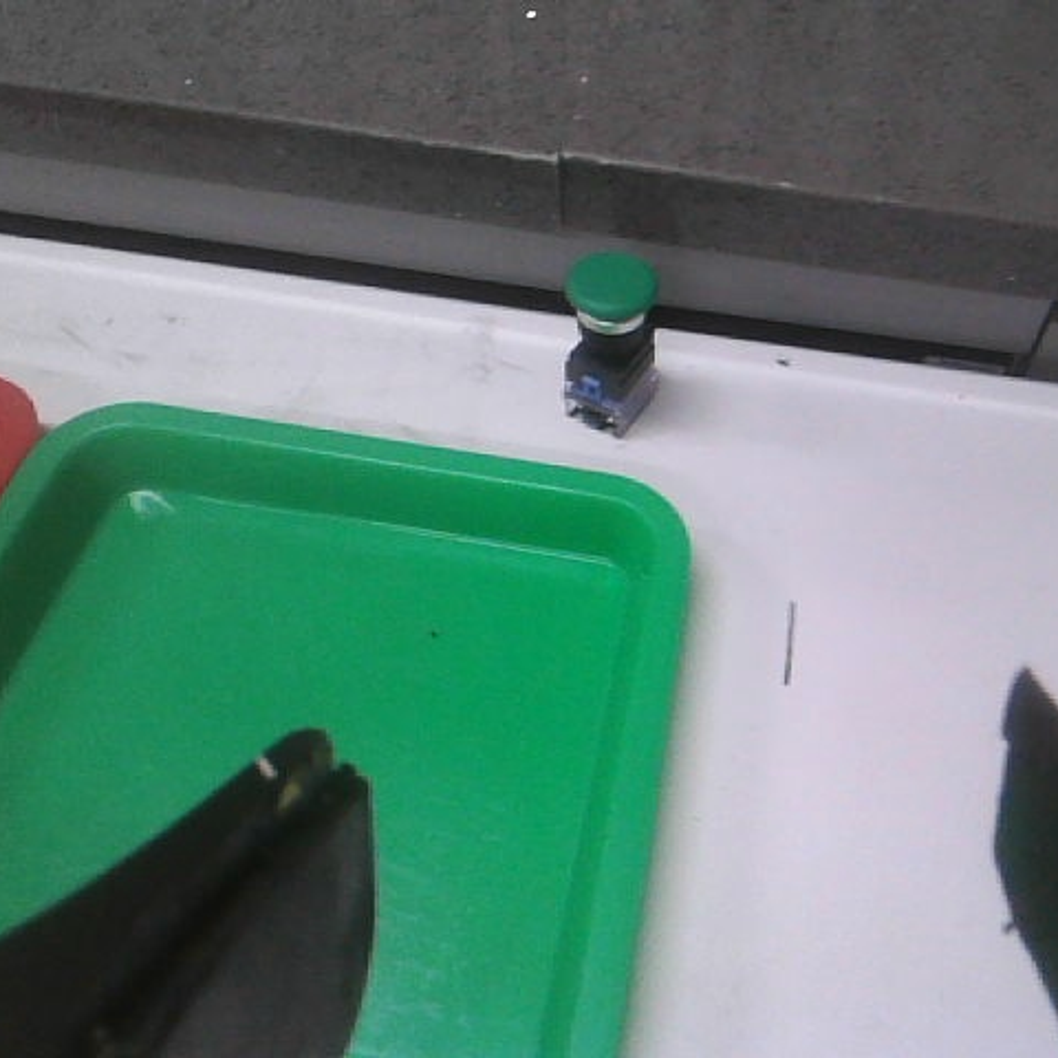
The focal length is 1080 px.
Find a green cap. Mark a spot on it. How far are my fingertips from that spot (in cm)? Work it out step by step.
Where the fingertips would meet: pixel (682, 801), depth: about 11.7 cm
Green cap: pixel (609, 287), depth: about 44.1 cm
Ahead = object depth - fingertip depth = 44.1 - 11.7 = 32.4 cm
Right of the fingertips: about -2.1 cm
Down from the fingertips: about -12.0 cm
Total distance = sqrt(ahead^2 + right^2 + down^2) = sqrt(32.4^2 + (-2.1)^2 + (-12.0)^2) = 34.6 cm
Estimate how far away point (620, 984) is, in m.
0.321
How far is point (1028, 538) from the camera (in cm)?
46.8
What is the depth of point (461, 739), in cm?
39.5
